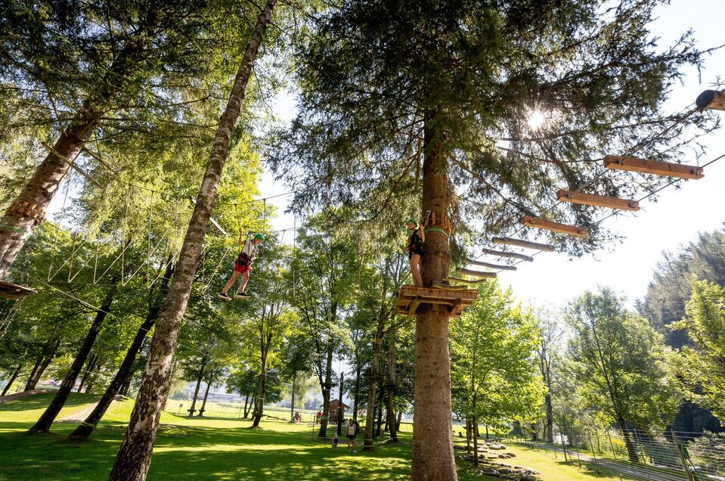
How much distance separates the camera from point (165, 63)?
673cm

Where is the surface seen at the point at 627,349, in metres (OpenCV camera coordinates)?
(20.90, 8.54, 24.89)

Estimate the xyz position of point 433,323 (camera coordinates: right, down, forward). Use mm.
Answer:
(1397, 1627, 6211)

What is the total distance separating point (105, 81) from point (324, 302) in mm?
19610

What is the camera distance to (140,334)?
13602 mm

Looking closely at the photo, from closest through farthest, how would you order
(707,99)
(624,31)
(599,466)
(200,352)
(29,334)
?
(707,99), (624,31), (200,352), (599,466), (29,334)

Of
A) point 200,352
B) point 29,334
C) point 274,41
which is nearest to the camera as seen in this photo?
point 274,41

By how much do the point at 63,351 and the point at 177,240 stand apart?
25814 millimetres

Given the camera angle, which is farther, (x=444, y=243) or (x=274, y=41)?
(x=274, y=41)

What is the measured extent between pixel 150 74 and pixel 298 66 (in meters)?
3.67

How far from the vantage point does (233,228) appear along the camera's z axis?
1472 centimetres

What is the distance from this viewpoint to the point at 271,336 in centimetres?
2281

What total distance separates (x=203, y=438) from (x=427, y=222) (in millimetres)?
17012

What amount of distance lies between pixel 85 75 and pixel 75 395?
32595 mm

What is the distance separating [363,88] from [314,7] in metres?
4.08

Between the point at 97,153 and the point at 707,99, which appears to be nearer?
the point at 707,99

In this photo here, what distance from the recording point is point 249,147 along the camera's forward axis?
896 cm

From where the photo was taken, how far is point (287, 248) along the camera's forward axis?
73.2 feet

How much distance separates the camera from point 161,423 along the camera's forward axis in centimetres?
1969

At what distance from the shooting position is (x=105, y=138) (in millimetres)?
7613

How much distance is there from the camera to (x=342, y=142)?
7.55 m

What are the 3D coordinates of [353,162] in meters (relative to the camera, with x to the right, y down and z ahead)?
(-0.26, -2.27, 9.15)

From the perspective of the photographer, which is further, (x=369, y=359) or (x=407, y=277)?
(x=369, y=359)
